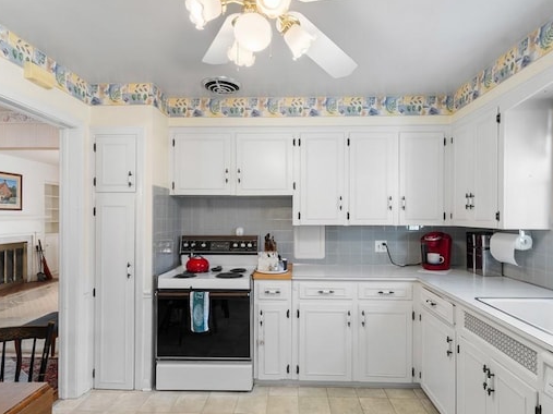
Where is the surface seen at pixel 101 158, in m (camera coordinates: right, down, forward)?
(-1.41, -0.39, 2.64)

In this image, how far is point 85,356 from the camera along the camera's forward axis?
8.40 ft

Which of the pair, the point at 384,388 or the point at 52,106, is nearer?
the point at 52,106

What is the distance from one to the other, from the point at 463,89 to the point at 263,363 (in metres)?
2.76

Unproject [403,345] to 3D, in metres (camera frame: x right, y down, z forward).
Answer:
(1.00, 1.11, 2.68)

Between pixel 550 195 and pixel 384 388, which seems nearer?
pixel 550 195

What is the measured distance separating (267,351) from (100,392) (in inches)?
53.2

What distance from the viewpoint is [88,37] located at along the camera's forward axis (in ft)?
6.45

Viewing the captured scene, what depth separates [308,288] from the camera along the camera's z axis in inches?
106

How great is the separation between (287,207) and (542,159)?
1.96 metres

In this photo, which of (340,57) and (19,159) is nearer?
(340,57)

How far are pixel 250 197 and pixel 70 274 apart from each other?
165 cm

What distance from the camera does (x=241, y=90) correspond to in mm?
2825

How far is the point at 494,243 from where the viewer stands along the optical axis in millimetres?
2499

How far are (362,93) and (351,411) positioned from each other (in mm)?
2510

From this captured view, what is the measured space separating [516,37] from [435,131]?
100 cm

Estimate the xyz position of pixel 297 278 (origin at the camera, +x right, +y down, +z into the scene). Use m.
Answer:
(0.16, 0.58, 2.70)

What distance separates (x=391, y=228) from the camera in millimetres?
3262

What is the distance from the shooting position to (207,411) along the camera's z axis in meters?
2.37

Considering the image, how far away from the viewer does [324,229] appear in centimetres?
326

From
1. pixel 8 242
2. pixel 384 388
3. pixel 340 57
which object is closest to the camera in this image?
pixel 340 57

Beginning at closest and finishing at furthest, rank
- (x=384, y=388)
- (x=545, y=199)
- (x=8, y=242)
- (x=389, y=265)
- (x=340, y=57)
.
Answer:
1. (x=340, y=57)
2. (x=545, y=199)
3. (x=384, y=388)
4. (x=389, y=265)
5. (x=8, y=242)

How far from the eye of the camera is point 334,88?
2.79 meters
